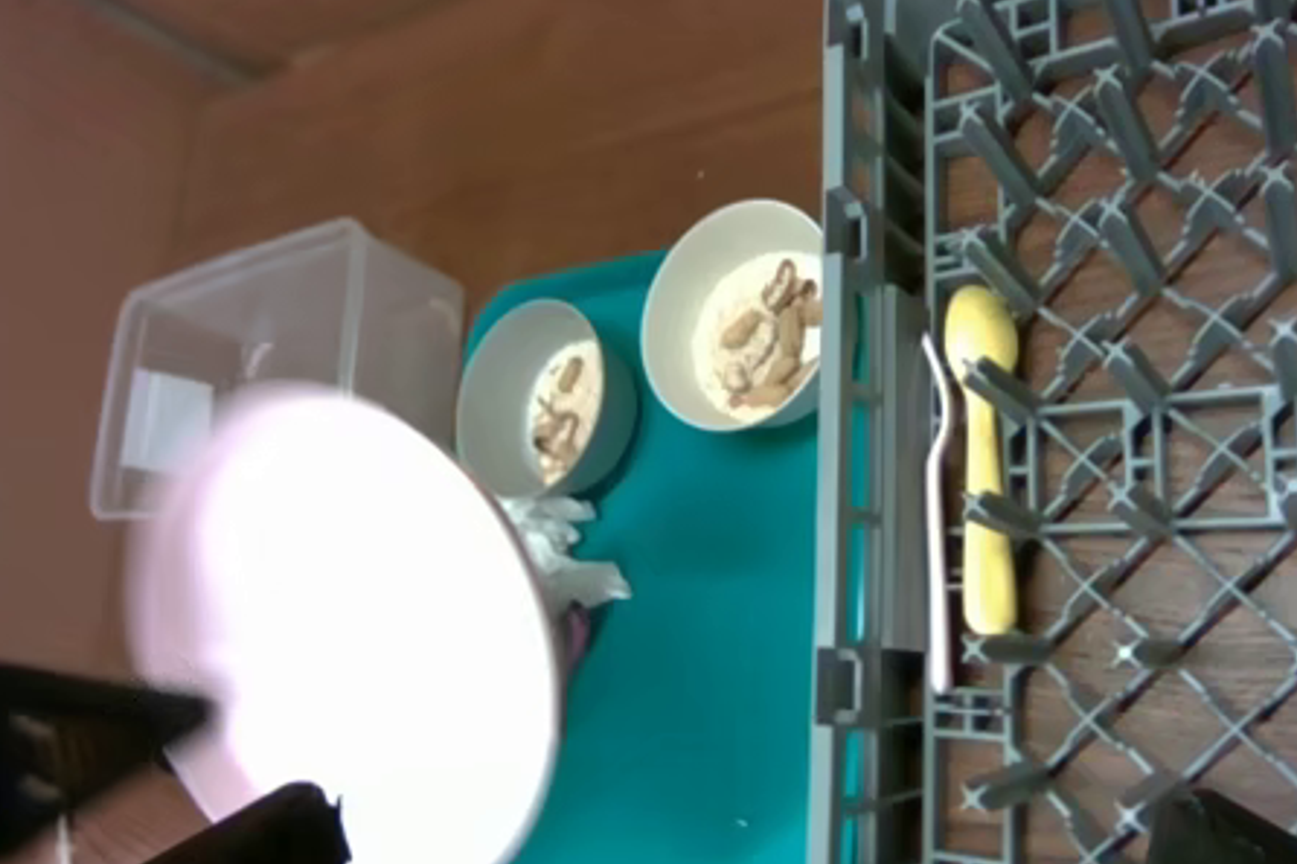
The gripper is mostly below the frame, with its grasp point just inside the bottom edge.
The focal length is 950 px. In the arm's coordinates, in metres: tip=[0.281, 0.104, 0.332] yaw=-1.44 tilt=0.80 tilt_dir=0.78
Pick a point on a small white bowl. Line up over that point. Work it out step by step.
Small white bowl: pixel (757, 228)
Going straight down, the gripper lands at: (1183, 709)
Error right in the image ≈ -0.188 m
Error up in the image ≈ 0.243 m
Image right, in the arm's axes = (cos(yaw), sin(yaw)) = (cos(-1.44), sin(-1.44)) = (0.130, -0.991)
Image up, in the arm's axes = (-sin(yaw), cos(yaw)) = (0.991, 0.130)
Move = error right · image right + error up · image up = -0.188 · (0.130, -0.991) + 0.243 · (0.991, 0.130) = (0.216, 0.218) m
Goal = tip + move = (0.281, 0.104) + (0.216, 0.218) = (0.497, 0.322) m
Distance to move = √(0.216² + 0.218²) = 0.307 m
Lined up to begin with (within 0.02 m)? 0.307 ≥ 0.02, so no
